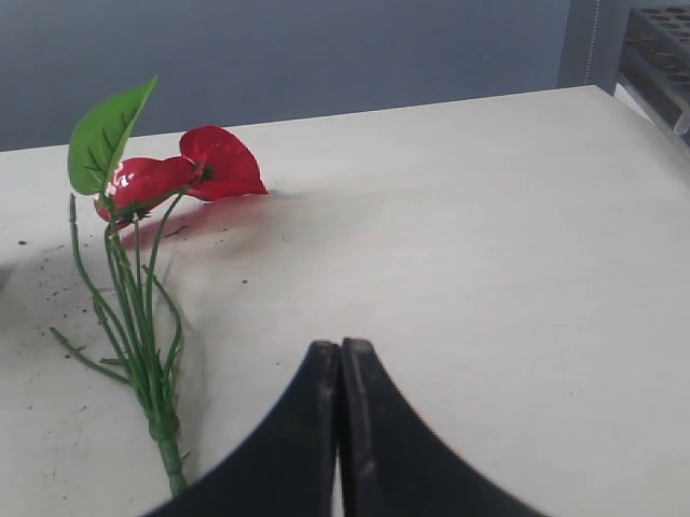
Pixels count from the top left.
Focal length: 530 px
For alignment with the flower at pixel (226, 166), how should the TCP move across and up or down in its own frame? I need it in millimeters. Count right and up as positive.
(-101, -38)

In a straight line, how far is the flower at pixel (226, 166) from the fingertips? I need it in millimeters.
394

